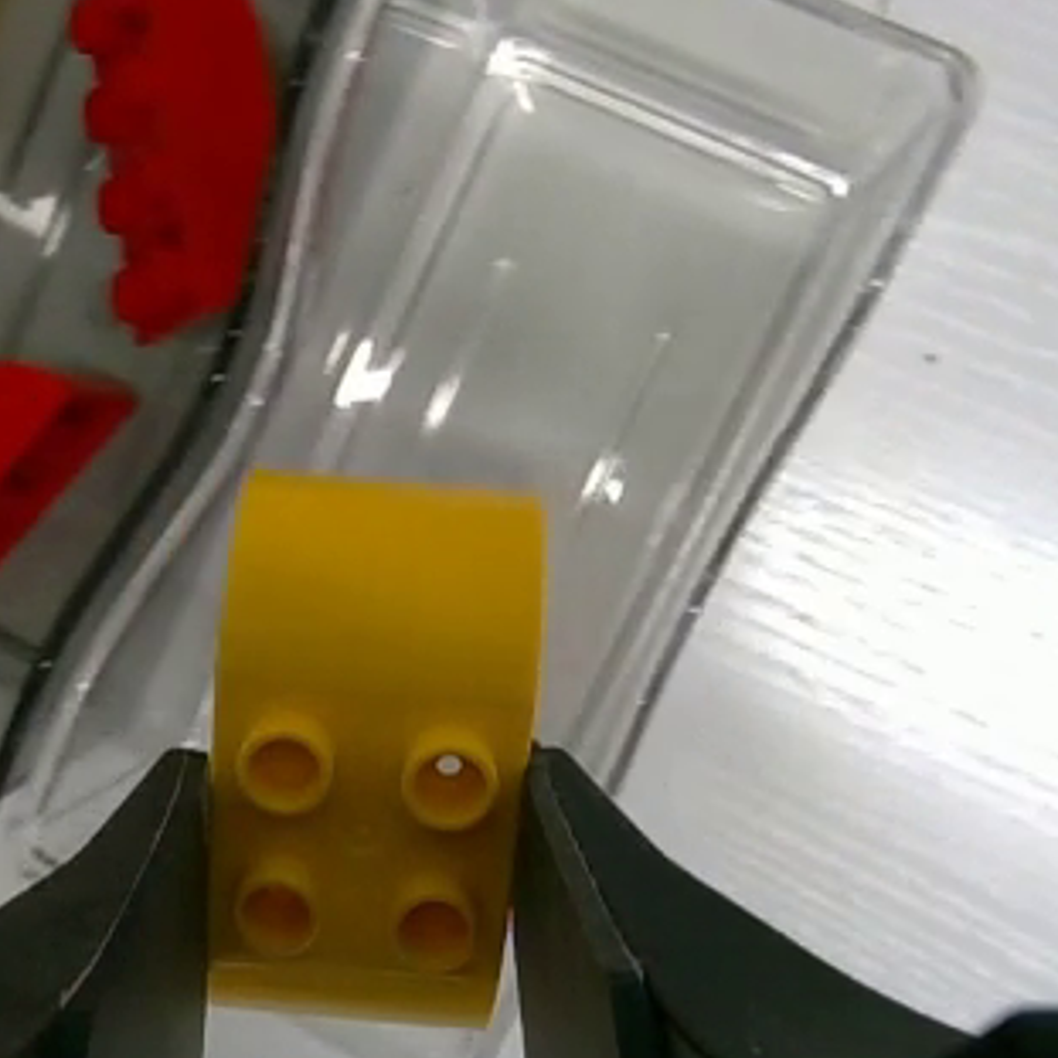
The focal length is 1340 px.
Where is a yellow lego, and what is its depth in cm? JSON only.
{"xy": [382, 624], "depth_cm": 13.1}
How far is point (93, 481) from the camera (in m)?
0.262
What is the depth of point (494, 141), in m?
0.242
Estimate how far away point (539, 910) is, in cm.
11.0
